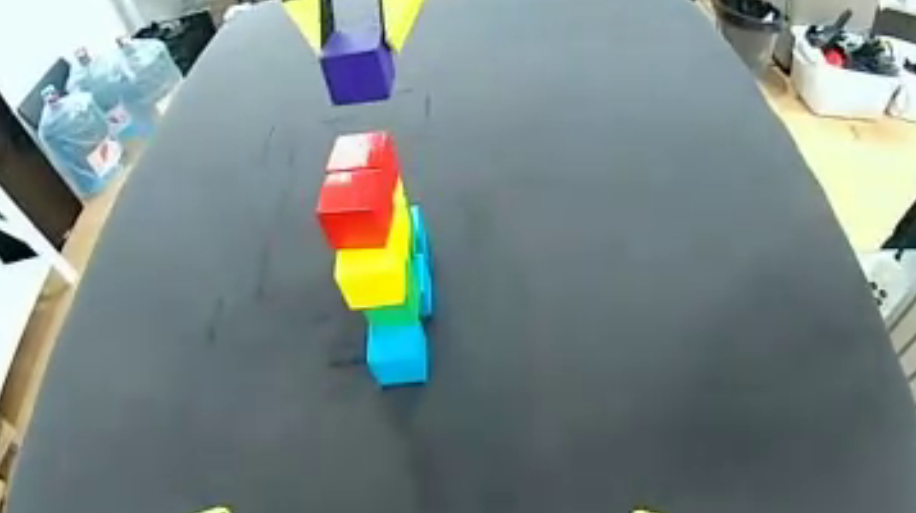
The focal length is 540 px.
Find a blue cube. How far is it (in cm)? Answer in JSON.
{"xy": [398, 360], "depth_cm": 31.2}
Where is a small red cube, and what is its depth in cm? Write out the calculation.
Location: (355, 201)
Endpoints: (356, 170), (356, 247)
Apparent span = 247 - 170 = 77 px
Actual span ~ 4.0 cm
Distance from the camera = focal length * actual span / apparent span = 540 * 4.0 / 77 = 28.1 cm
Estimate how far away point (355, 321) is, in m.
0.367
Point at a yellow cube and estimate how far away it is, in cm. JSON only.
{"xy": [370, 273], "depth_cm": 27.2}
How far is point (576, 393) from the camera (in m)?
0.310
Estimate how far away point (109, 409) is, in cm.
36.2
